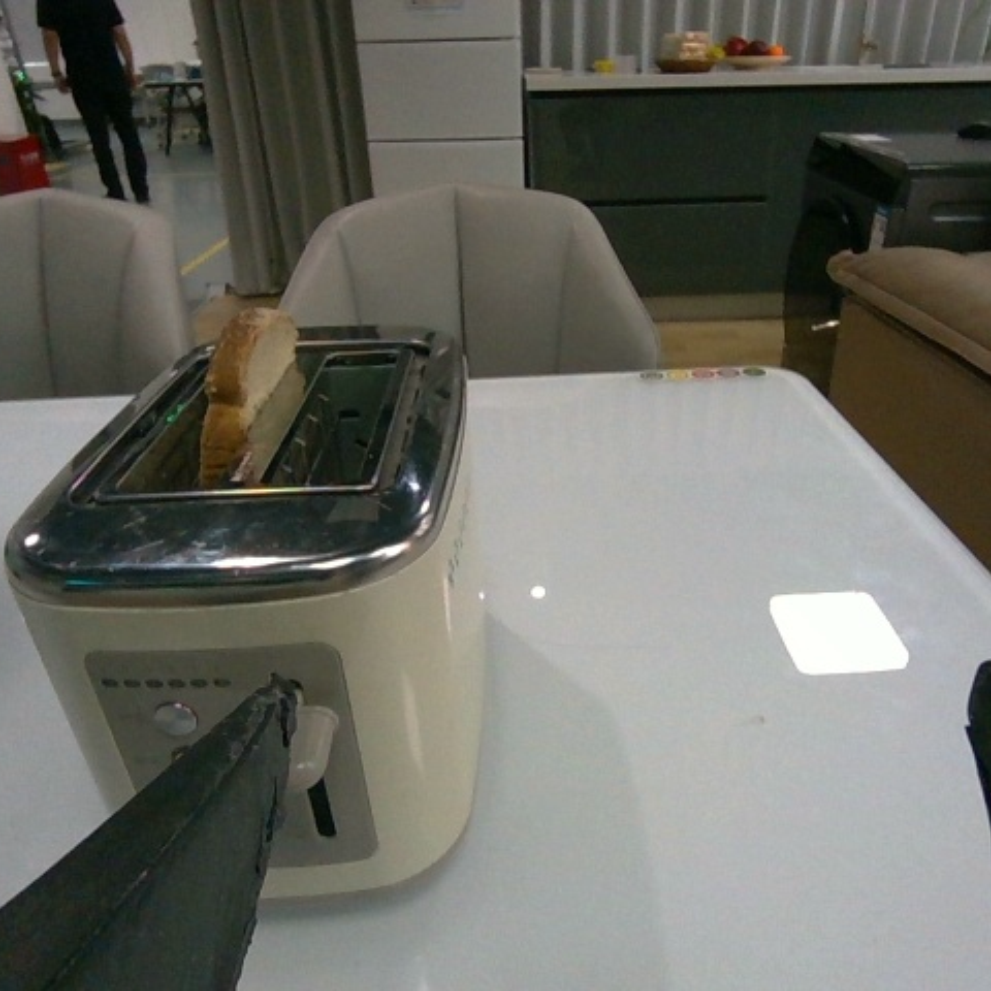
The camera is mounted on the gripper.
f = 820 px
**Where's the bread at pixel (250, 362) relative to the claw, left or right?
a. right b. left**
b.

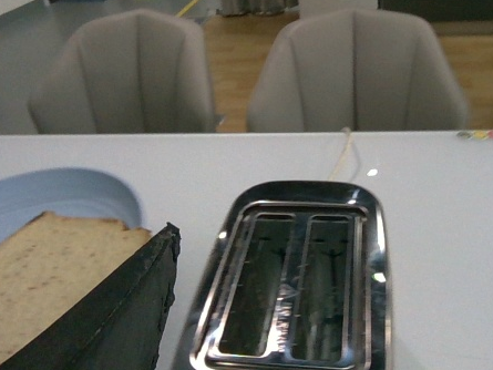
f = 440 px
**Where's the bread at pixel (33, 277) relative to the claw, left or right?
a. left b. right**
a.

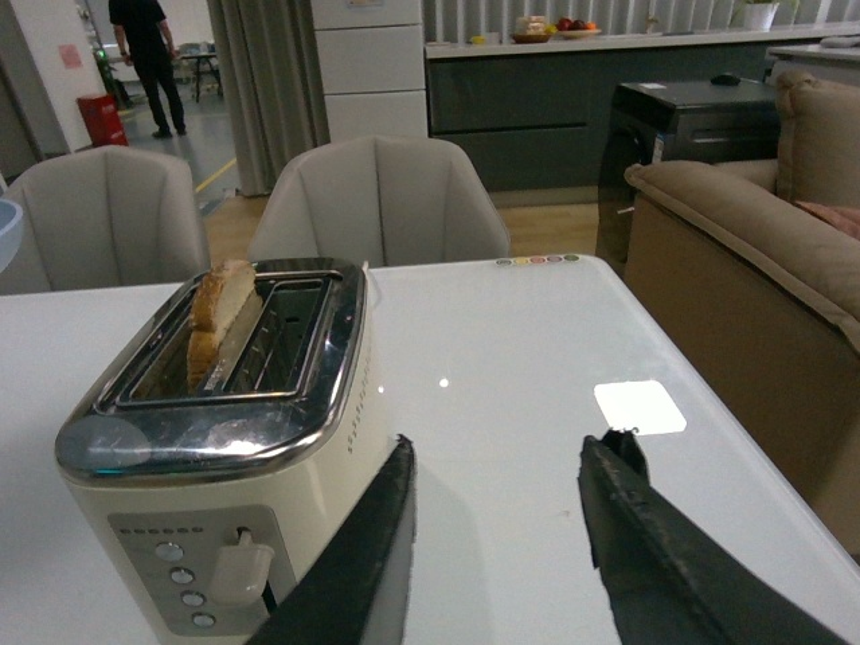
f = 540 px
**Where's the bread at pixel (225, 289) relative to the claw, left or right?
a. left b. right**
a.

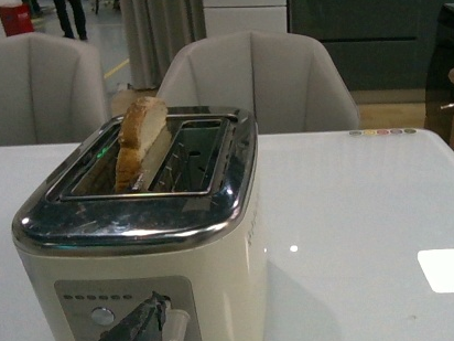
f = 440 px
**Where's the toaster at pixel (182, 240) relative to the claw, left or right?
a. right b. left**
b.

